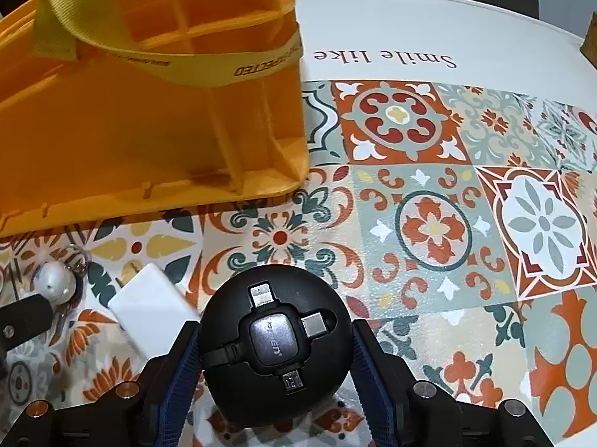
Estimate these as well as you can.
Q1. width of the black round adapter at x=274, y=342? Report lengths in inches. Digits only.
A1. 2.0

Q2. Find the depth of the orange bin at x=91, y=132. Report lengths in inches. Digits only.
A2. 5.5

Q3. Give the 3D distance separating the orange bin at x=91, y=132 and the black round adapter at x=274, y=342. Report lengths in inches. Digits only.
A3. 5.4

